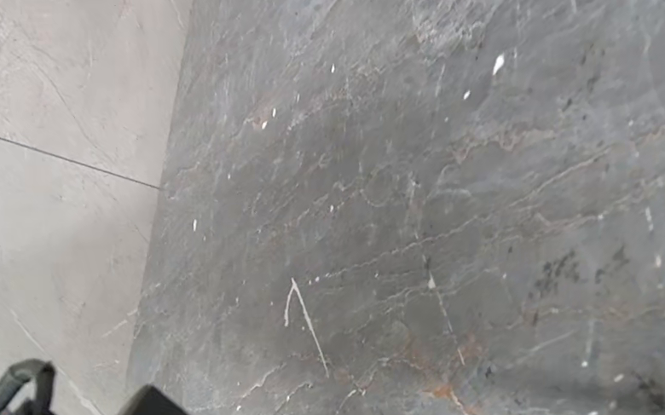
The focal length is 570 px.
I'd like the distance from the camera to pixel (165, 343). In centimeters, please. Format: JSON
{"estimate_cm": 49.1}
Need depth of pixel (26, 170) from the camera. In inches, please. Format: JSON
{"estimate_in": 25.7}
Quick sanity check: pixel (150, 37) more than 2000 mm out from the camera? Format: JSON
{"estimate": false}
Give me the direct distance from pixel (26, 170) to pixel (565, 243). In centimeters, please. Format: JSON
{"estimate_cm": 62.3}
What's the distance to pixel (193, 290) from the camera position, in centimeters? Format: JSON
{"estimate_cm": 46.1}
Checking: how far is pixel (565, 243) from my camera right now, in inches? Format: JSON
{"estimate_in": 6.7}
